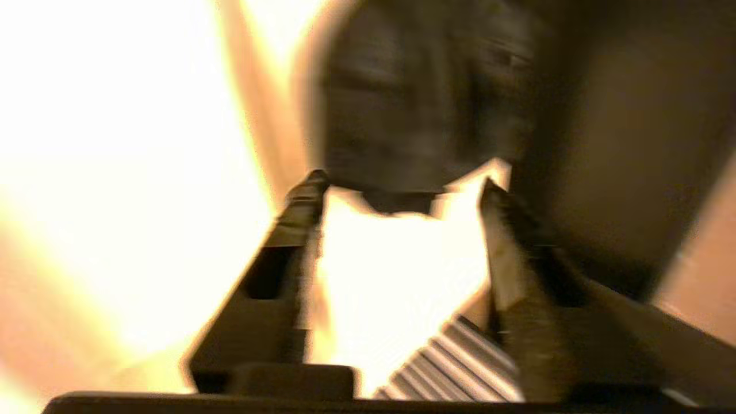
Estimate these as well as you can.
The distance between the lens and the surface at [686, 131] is 367 millimetres.
